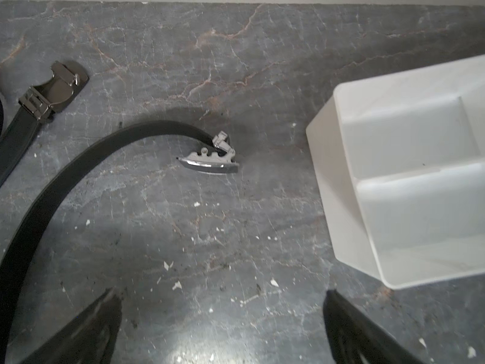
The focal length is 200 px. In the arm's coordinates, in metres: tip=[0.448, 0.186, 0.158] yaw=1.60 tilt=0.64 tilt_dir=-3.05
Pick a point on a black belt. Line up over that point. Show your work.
Black belt: at (46, 99)
Spot straight below the gripper: (236, 253)
Offset right in the image ≈ -0.242 m
Offset up in the image ≈ 0.177 m
Image right, in the arm's axes = (cos(yaw), sin(yaw)) = (cos(1.60), sin(1.60)) = (-0.029, 1.000)
Image up, in the arm's axes = (-sin(yaw), cos(yaw)) = (-1.000, -0.029)
Move = offset right · image right + offset up · image up = -0.242 · (-0.029, 1.000) + 0.177 · (-1.000, -0.029) = (-0.170, -0.247) m
Goal = tip + move = (0.448, 0.186) + (-0.170, -0.247) = (0.278, -0.061) m
Distance to move = √((-0.170)² + (-0.247)²) = 0.300 m
Lined up to begin with (within 0.02 m)? 0.300 ≥ 0.02, so no
